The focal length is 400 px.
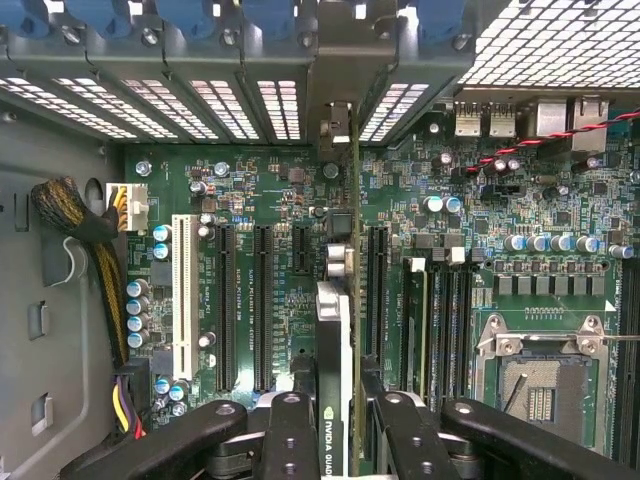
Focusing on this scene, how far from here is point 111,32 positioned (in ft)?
0.320

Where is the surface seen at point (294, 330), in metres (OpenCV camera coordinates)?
(-0.013, 0.047, 0.217)

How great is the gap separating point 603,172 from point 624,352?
0.335 ft

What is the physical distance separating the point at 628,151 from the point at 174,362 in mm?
272

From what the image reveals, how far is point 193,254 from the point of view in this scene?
20.5 centimetres

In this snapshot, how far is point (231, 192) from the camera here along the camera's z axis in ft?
0.699

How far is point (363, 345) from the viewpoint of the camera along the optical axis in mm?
216

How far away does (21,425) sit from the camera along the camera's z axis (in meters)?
0.148

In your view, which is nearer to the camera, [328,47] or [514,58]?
[328,47]

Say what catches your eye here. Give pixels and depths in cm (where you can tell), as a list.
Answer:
- CPU socket [545, 384]: 22.0 cm
- green motherboard [261, 200]: 21.4 cm
- gpu [332, 324]

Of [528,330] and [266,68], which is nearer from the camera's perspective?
[266,68]

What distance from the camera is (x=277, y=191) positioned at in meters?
0.214

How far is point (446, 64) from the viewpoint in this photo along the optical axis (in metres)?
0.104

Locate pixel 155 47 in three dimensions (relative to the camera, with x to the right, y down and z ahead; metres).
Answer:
(-0.043, -0.052, 0.102)

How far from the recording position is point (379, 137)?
0.193m

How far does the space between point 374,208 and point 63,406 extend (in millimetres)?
175

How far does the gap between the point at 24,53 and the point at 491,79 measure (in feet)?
0.549

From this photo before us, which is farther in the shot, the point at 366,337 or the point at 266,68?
the point at 366,337
